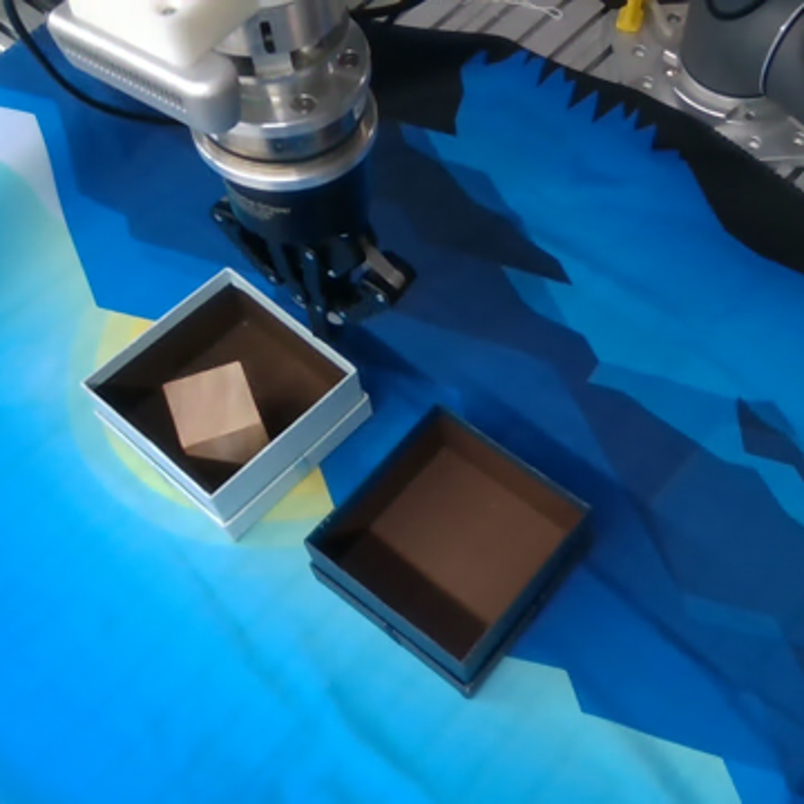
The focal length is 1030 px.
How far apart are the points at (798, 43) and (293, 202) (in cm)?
56.0
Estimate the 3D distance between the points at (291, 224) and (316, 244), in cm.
4.1
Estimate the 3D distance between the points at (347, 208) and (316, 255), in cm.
4.2
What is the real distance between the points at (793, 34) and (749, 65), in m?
0.05
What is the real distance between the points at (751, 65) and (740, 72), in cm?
2.2
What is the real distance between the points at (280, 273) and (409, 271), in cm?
8.1
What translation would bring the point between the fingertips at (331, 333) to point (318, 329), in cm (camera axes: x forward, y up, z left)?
-1.7, 0.2, 0.5
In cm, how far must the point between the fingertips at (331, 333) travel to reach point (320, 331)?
1.9
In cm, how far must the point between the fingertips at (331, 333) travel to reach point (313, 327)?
2.0
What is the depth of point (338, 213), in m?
0.52
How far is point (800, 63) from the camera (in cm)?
88.7
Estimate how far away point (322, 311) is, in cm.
60.6
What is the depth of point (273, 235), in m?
0.52
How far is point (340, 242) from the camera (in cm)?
54.0
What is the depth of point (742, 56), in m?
0.93
